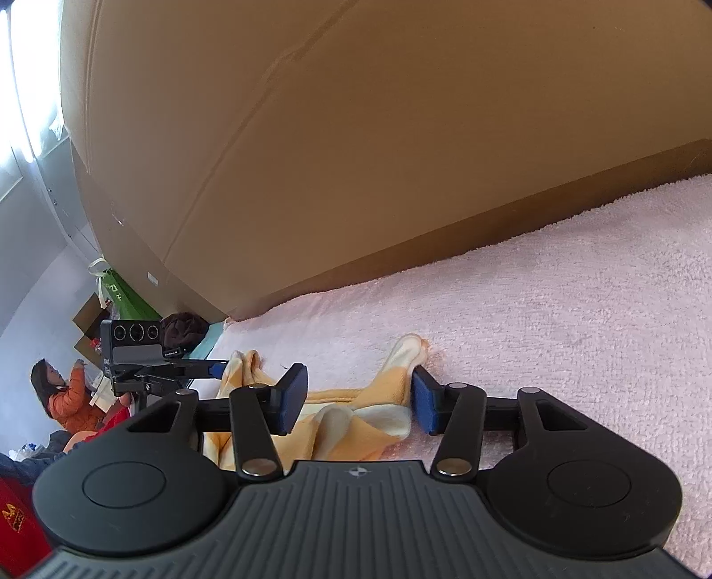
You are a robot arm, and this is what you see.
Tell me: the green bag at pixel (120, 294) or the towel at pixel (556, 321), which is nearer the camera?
towel
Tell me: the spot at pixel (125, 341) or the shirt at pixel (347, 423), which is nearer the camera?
shirt at pixel (347, 423)
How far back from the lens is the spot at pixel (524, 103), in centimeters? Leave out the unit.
12.9
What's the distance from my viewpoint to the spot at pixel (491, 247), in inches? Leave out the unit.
7.7
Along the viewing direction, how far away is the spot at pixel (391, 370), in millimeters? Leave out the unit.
143
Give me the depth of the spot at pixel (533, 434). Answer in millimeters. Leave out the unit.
63
